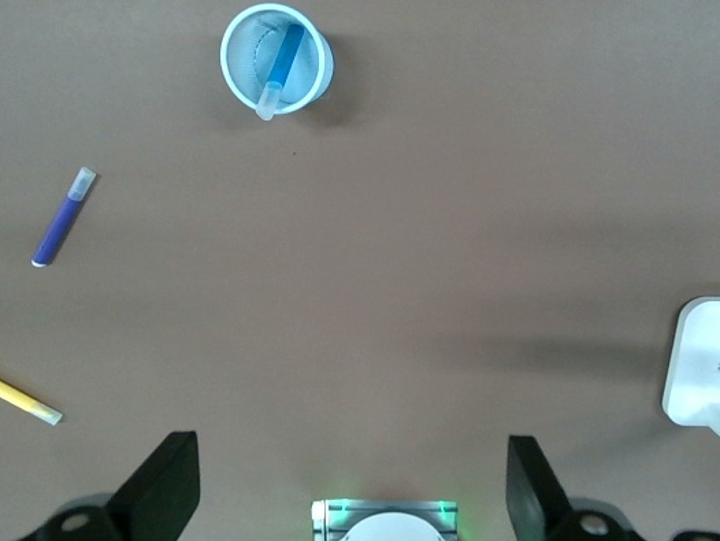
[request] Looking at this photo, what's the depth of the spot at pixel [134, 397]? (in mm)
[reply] 692 mm
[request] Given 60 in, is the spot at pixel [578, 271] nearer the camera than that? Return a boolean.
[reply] True
